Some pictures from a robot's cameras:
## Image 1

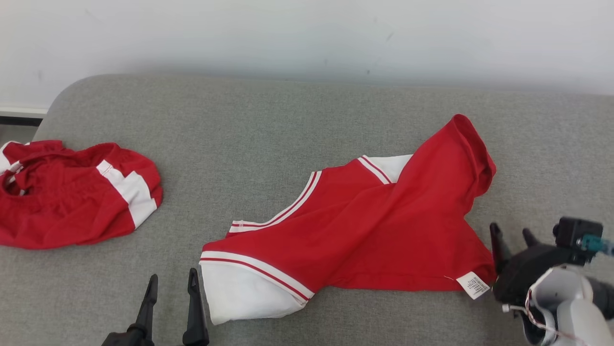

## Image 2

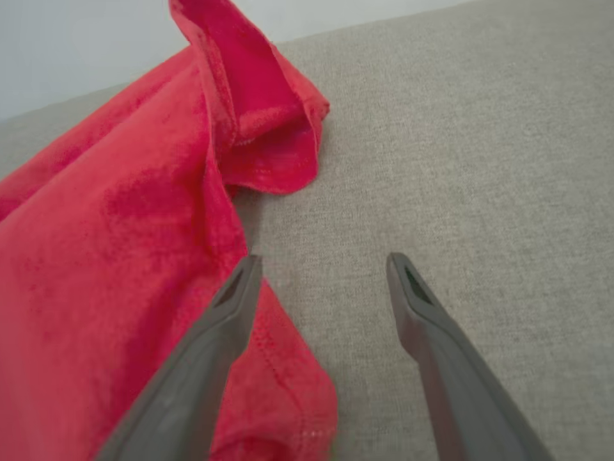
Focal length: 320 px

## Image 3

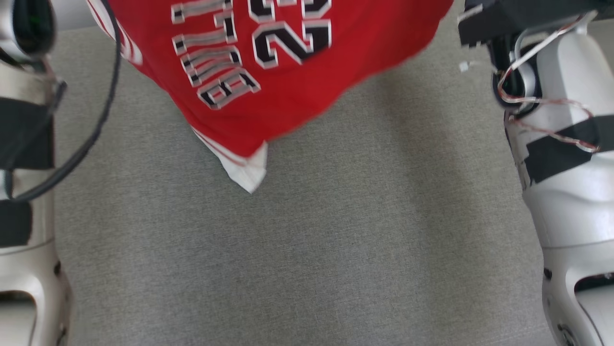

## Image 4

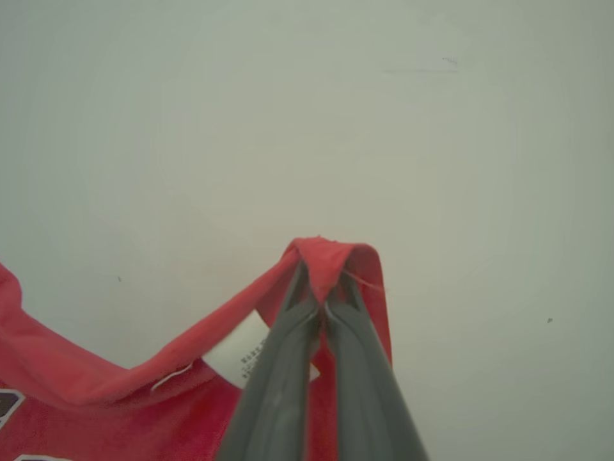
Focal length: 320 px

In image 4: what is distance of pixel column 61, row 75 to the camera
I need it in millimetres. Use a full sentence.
Seen from the camera, pixel column 61, row 75 lies at a depth of 501 mm.
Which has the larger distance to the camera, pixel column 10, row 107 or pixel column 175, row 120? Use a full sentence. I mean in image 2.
Of pixel column 10, row 107 and pixel column 175, row 120, the one sitting further away is pixel column 10, row 107.
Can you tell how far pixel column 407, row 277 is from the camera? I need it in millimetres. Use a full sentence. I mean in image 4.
Along the camera's viewing axis, pixel column 407, row 277 is 388 mm out.
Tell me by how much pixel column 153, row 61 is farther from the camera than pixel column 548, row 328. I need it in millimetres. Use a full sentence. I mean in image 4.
Pixel column 153, row 61 is farther from the camera than pixel column 548, row 328 by 110 mm.
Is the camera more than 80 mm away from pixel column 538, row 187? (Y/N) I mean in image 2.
Y
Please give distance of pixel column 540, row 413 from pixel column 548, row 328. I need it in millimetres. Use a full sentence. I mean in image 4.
The estimated distance from pixel column 548, row 328 to pixel column 540, row 413 is 121 mm.
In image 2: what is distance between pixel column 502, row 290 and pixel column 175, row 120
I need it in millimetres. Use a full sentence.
Measured in 3D, the distance from pixel column 502, row 290 to pixel column 175, row 120 is 171 mm.
